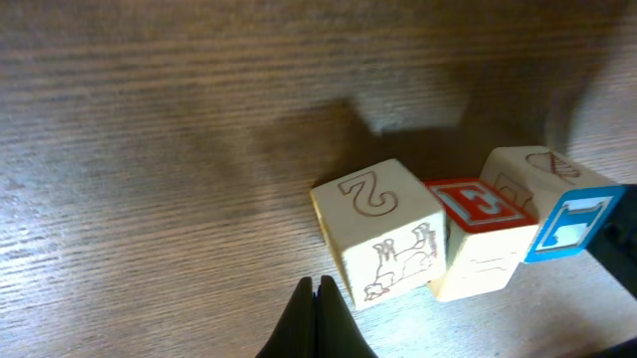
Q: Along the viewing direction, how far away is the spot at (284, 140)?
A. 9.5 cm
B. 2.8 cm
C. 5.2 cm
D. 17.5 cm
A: A
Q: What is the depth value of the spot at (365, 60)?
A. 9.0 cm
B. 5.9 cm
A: A
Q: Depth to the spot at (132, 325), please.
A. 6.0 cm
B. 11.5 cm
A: B
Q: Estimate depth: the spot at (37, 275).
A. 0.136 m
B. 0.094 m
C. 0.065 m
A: B
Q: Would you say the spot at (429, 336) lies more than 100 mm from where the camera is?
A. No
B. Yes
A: B
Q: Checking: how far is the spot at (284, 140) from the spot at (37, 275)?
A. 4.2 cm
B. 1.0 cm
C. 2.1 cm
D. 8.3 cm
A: D
